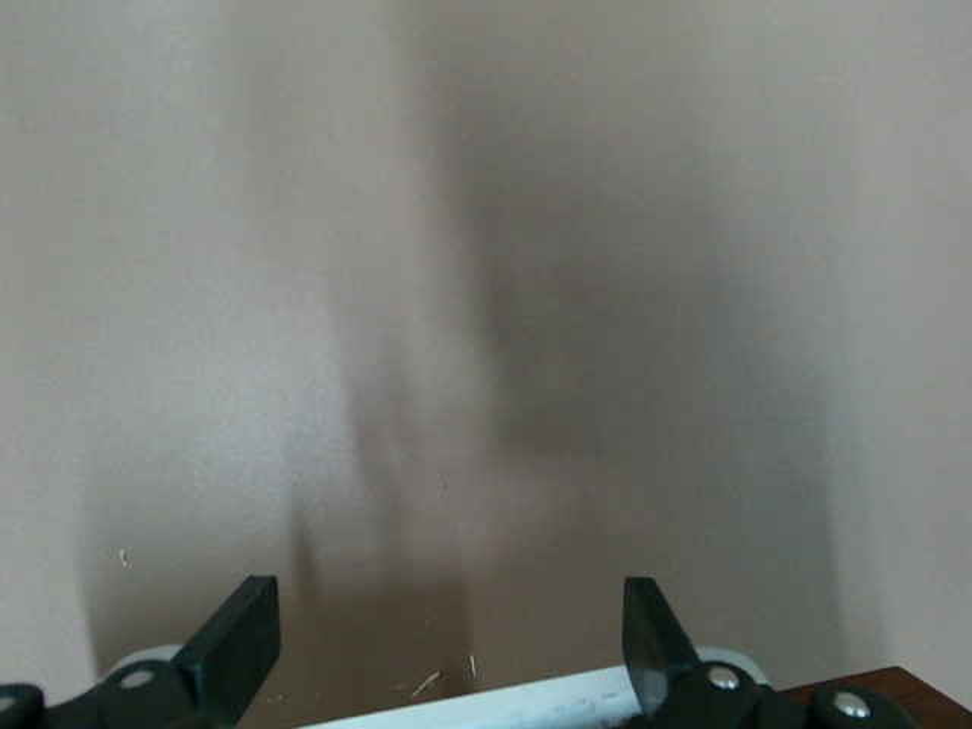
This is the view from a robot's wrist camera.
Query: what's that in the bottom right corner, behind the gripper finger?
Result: a dark reddish-brown, wood-looking corner
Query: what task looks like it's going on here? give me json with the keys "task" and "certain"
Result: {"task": "unclear, the gripper is open and not clearly holding anything", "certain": false}
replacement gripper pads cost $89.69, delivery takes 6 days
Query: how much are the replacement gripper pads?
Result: $89.69
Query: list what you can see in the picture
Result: black gripper fingers, long white strip, brown wood-looking corner, shiny greyish surface, small pale flecks
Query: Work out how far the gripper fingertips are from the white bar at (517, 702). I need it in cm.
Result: 3 centimetres.
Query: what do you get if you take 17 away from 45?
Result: 45 minus 17 is 28.
